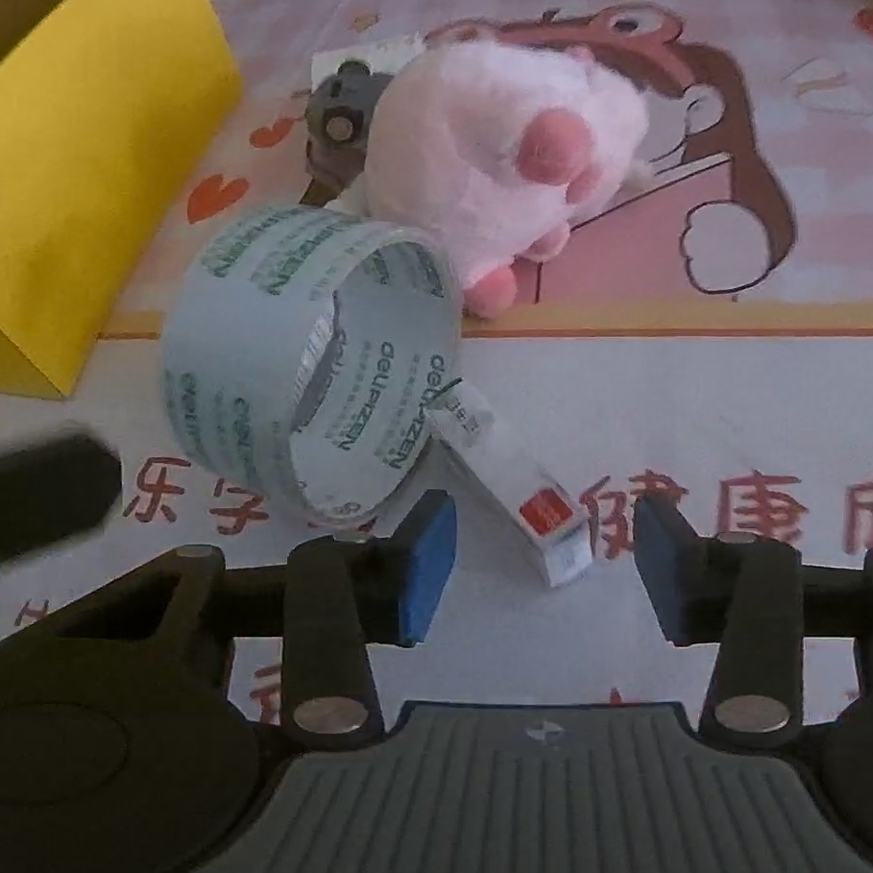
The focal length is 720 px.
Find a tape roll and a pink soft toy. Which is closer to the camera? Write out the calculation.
Tape roll: at (310, 331), depth ≈ 14.9 cm
Pink soft toy: at (497, 145), depth ≈ 19.3 cm
Comparison: 14.9 < 19.3
Closer to the camera: tape roll
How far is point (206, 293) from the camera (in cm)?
15.9
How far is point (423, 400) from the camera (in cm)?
22.2
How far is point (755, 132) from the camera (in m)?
0.288
